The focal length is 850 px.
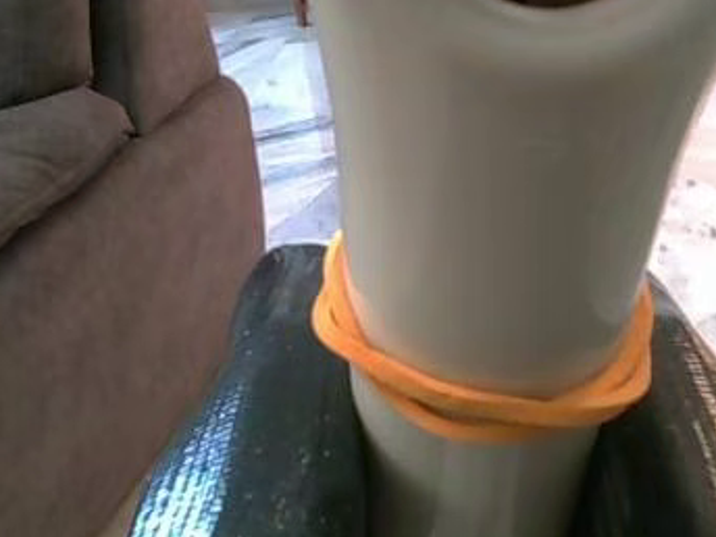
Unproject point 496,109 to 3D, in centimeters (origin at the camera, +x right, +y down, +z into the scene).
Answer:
(1.1, -1.3, 6.7)

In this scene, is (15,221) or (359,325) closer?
(359,325)

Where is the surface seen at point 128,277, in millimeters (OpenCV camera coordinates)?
(-259, 10, 975)

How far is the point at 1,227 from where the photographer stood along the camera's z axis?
2.713 ft

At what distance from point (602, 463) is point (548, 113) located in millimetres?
30

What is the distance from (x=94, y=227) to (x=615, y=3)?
0.91 m

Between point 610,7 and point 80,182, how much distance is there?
89.6cm

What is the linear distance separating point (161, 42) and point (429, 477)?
1035 mm

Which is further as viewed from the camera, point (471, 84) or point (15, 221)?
point (15, 221)

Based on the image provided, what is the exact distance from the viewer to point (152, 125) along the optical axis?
102.3 centimetres

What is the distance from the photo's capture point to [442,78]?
6.6 cm

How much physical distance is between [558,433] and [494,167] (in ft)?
0.07

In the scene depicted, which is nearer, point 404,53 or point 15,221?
point 404,53

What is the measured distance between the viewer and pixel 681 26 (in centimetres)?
6.7

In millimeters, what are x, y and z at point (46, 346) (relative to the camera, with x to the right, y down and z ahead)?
(-317, 79, 886)

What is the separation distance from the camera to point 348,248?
62 mm

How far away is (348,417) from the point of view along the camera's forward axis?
6.9 cm

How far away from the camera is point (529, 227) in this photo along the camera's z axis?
0.07m

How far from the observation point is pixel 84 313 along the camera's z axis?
0.92 metres

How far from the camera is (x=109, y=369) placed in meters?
0.97

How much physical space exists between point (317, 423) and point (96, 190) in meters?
0.91
